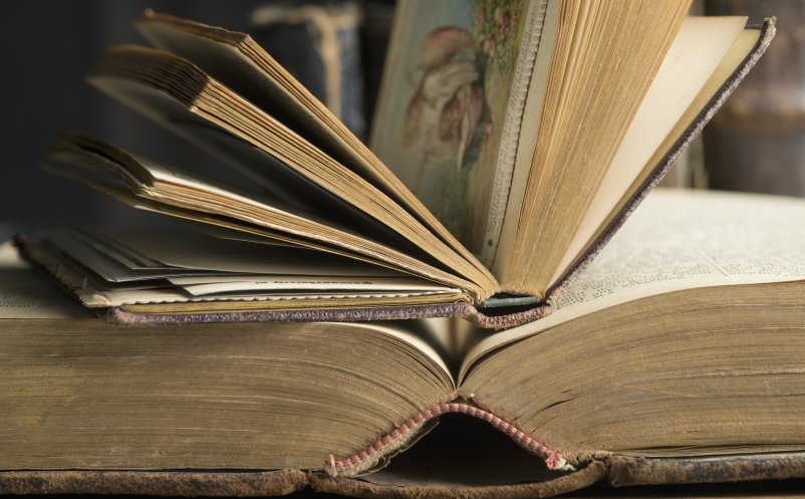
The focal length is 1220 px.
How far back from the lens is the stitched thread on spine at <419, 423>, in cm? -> It's about 38.5 centimetres away.
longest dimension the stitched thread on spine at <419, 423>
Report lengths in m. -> Around 0.073 metres long.
